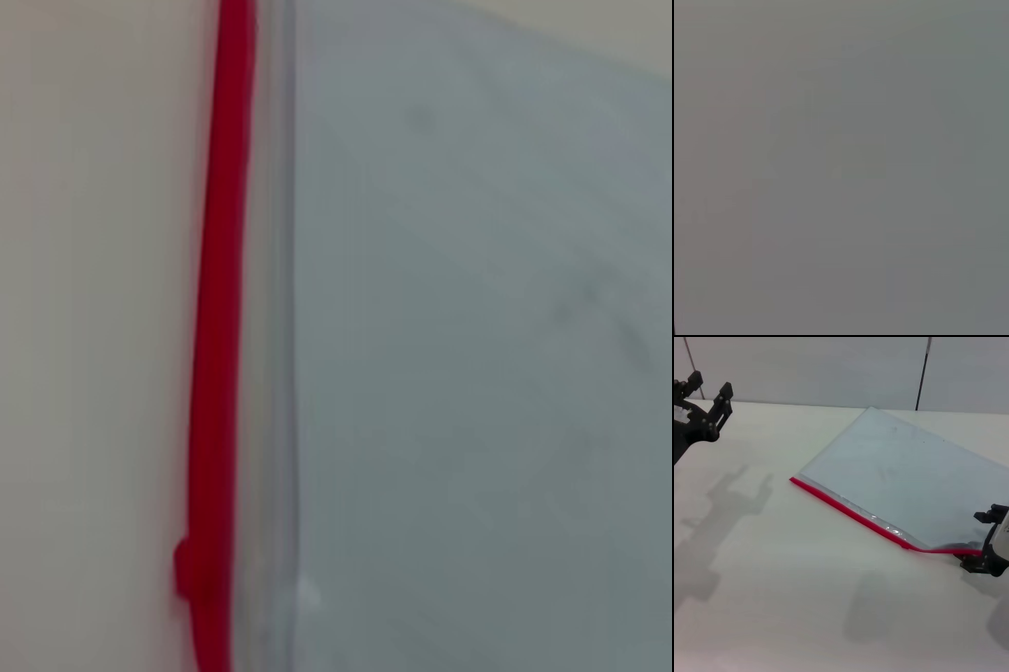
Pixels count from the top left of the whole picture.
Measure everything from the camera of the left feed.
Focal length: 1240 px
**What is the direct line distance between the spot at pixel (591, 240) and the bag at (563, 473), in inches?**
3.2 inches

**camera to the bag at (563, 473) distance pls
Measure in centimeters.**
31.5 centimeters

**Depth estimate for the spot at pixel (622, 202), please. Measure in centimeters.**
38.3 centimeters

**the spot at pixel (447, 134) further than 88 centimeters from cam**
nope

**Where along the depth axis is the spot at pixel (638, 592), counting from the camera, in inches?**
12.1 inches

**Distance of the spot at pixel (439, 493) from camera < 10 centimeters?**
nope

